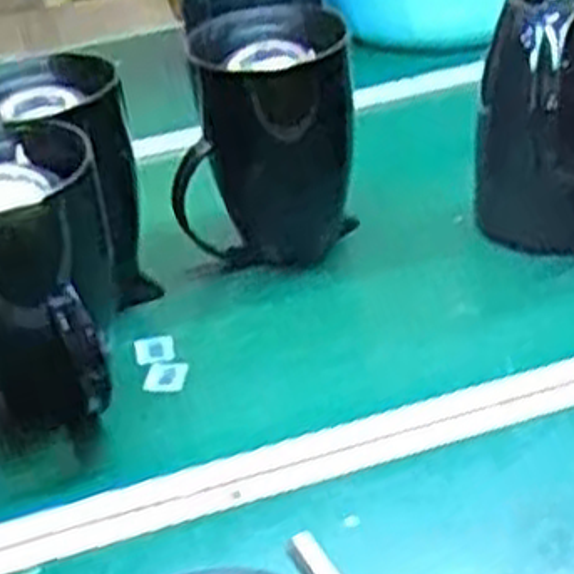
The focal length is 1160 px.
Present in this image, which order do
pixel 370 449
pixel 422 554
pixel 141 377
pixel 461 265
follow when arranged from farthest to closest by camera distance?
pixel 461 265 > pixel 141 377 > pixel 370 449 > pixel 422 554

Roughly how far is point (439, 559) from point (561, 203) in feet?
1.29

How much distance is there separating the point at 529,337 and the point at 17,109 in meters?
0.46

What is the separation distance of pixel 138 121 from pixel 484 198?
0.38m

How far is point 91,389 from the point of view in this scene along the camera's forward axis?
0.83m

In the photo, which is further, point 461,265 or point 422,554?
point 461,265

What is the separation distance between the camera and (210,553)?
69.8cm

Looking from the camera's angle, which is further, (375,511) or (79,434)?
(79,434)

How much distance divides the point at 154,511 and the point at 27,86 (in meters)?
0.38

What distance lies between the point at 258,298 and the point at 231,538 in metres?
0.34

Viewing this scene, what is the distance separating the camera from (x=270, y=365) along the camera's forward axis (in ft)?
3.11

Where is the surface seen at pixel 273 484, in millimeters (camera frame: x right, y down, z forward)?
(-9, 133, 775)

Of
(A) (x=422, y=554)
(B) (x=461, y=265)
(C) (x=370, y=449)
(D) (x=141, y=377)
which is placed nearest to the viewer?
(A) (x=422, y=554)

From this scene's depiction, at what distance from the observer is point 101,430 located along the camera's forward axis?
830 millimetres

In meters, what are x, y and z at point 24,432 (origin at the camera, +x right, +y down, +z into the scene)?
(-0.190, 0.105, 0.836)

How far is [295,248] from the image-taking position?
1.10 metres

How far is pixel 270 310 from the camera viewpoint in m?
1.01

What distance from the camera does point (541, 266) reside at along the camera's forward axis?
3.220 ft

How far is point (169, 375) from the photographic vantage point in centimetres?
88.5

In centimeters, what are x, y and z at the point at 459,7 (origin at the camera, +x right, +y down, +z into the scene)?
(21.0, -33.8, 145.1)

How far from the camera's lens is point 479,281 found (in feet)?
3.19

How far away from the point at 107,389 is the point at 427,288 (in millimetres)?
307

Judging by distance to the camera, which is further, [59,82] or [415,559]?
[59,82]
